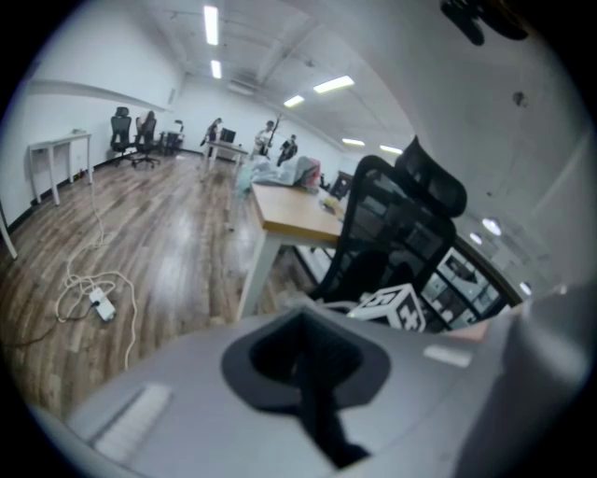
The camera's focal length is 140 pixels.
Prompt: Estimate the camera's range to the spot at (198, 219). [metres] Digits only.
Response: 1.36

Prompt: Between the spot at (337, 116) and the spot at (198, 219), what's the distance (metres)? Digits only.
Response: 4.82

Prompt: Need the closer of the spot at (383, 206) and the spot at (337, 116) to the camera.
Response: spot at (383, 206)

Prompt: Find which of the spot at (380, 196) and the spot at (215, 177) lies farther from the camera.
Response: spot at (215, 177)

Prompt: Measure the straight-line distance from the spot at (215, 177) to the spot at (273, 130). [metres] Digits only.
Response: 1.64

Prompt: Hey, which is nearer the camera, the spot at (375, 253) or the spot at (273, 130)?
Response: spot at (375, 253)

